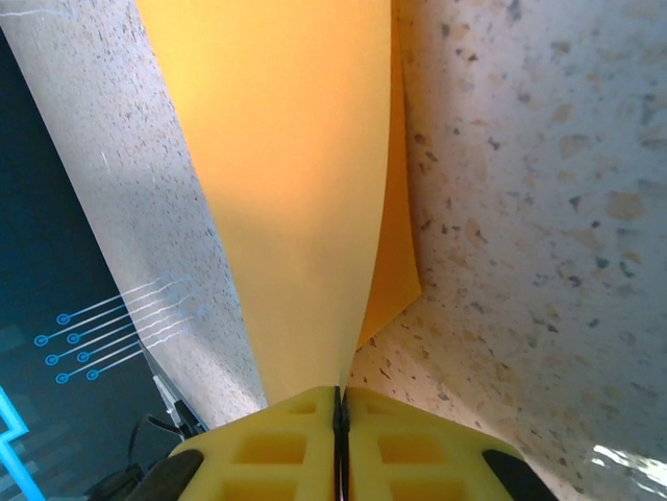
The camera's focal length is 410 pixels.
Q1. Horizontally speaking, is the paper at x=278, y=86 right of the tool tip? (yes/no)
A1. no

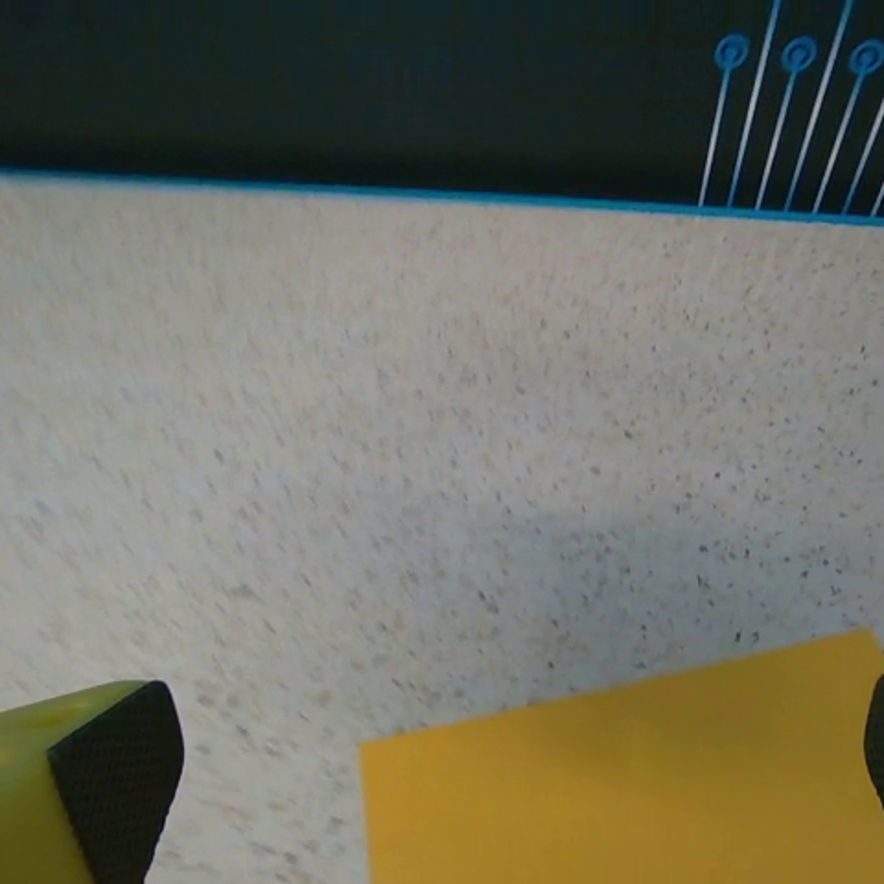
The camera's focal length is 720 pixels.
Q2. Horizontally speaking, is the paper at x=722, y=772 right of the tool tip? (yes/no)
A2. yes

